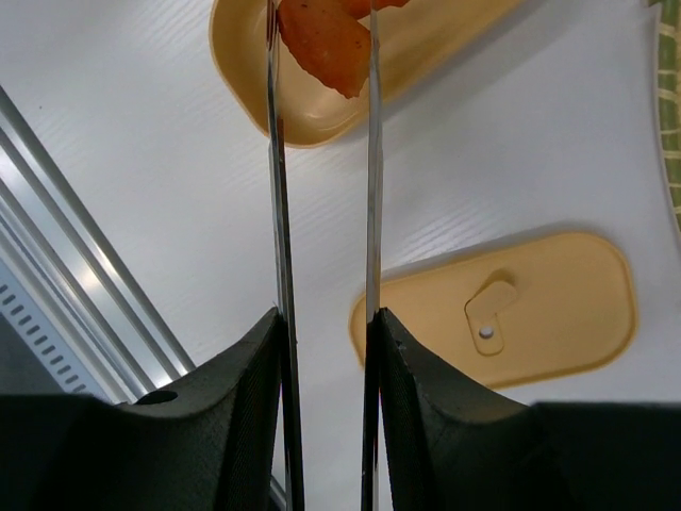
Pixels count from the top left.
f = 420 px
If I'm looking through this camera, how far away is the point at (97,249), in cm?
33.4 cm
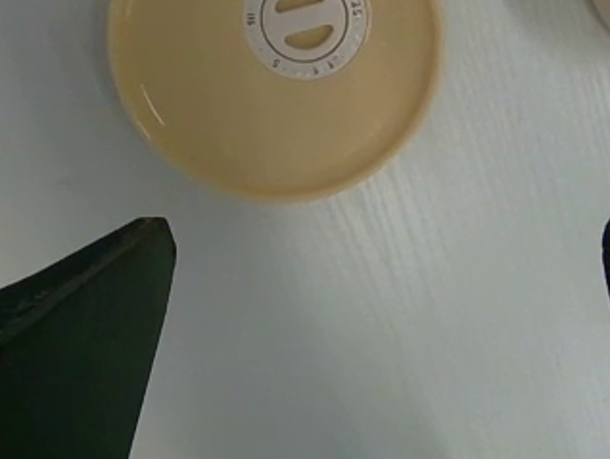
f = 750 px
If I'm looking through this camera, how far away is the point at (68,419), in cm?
11.2 cm
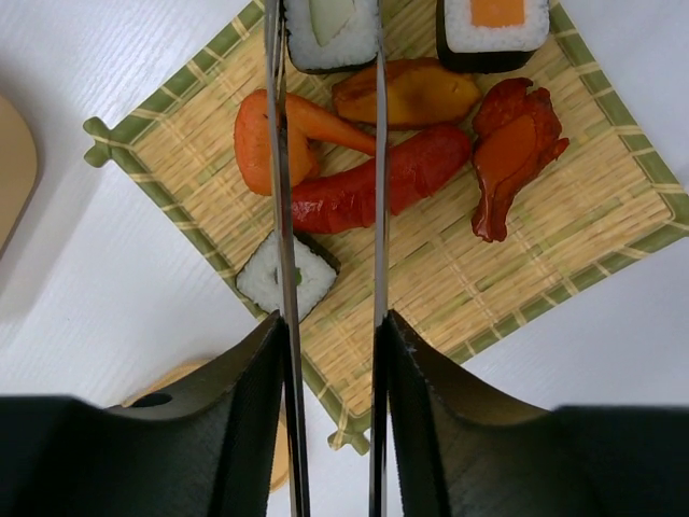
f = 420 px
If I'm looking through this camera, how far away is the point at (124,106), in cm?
22.5 cm
